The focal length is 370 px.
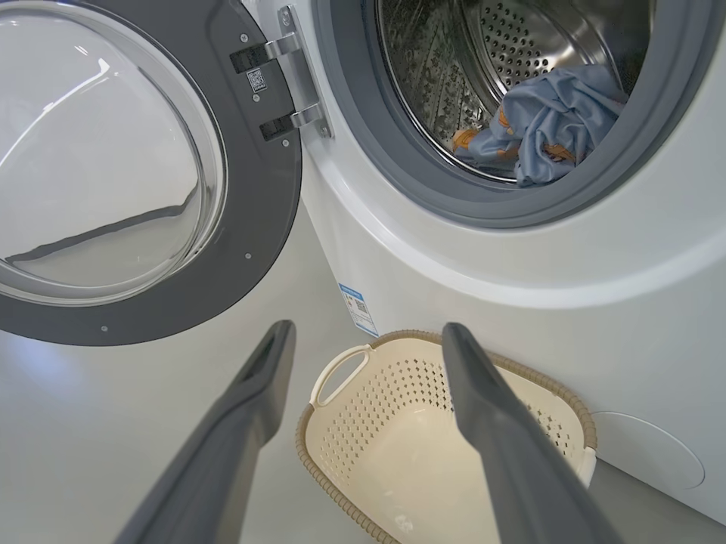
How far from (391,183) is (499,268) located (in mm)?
144

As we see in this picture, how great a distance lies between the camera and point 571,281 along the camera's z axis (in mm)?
302

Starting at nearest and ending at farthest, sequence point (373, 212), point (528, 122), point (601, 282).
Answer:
1. point (601, 282)
2. point (528, 122)
3. point (373, 212)

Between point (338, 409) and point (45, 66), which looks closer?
point (45, 66)

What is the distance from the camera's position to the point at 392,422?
1.708 feet

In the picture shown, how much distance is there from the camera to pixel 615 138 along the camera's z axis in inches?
8.78

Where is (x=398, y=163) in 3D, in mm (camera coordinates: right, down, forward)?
(38, -112, 382)

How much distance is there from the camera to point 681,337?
0.246 m

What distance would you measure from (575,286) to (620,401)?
11.3 centimetres

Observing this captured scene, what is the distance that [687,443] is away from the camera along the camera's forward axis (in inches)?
11.39

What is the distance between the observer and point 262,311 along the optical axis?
82.2 centimetres

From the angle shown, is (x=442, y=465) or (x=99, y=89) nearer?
(x=99, y=89)

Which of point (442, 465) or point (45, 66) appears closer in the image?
point (45, 66)

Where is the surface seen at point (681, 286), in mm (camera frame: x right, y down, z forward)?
(200, 9, 228)

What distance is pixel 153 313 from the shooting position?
1.467ft

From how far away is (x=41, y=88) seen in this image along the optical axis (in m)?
0.304

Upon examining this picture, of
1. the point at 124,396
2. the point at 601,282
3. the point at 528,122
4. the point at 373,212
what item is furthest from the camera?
the point at 124,396

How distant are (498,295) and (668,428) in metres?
0.169

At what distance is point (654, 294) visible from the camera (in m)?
0.244

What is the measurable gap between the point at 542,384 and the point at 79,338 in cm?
52.1

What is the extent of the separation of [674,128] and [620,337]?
15.5 cm

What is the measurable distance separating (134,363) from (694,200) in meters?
0.940

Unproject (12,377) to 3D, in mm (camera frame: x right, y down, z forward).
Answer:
(-848, 256, 851)
